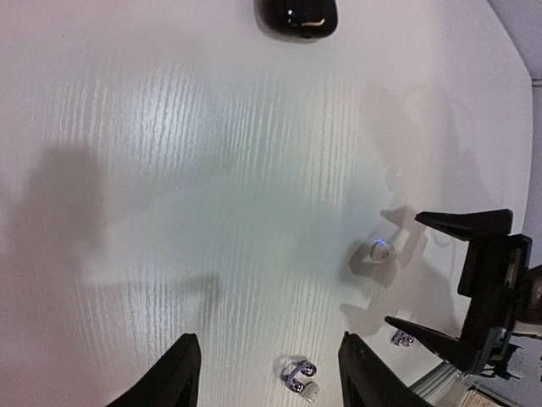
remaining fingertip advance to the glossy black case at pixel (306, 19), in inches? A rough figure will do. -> 5 in
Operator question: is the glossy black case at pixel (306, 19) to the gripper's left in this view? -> no
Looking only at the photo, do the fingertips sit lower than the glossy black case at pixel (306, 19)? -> yes
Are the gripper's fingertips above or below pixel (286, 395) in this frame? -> above
